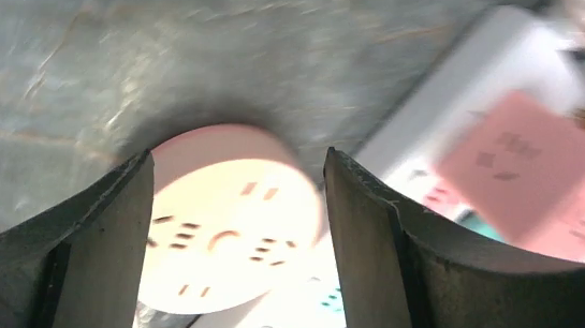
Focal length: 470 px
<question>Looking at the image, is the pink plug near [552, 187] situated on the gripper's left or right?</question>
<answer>right</answer>
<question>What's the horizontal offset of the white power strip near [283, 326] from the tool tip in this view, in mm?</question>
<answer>right by 24 millimeters</answer>
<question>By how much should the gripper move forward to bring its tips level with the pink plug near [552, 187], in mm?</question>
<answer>19 millimeters</answer>
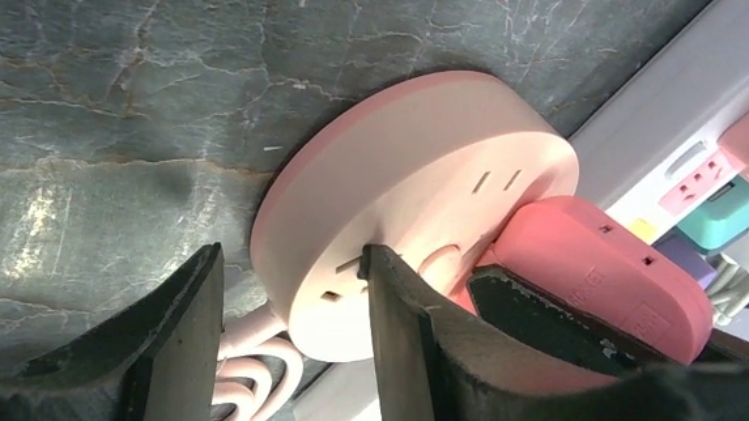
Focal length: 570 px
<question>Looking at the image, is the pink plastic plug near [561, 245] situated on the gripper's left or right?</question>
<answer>right</answer>
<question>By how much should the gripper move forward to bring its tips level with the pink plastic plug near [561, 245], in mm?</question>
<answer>6 millimeters</answer>
